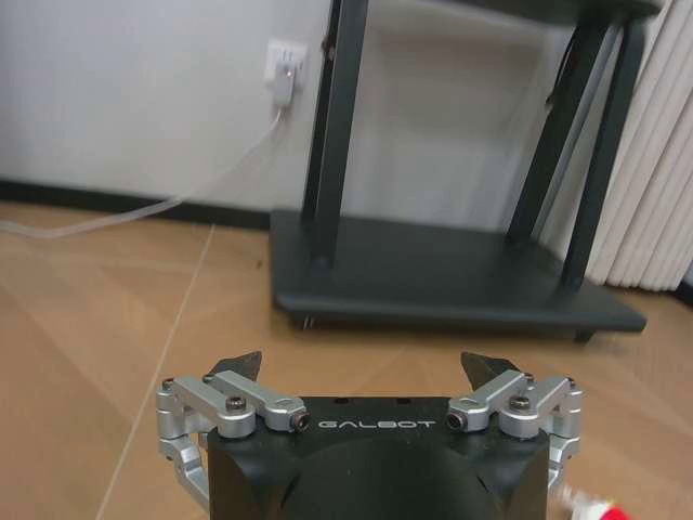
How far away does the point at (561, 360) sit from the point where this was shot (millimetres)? 772 millimetres or so.
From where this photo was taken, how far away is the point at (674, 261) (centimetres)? That's 108.0 centimetres.
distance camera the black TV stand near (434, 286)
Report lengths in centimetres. About 76.5 centimetres from the camera.
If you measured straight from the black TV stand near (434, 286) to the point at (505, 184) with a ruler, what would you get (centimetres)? Looks like 49.1 centimetres.
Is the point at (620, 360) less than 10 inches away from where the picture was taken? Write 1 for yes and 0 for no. 0
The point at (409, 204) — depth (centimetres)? Somewhere near 109.1 centimetres.
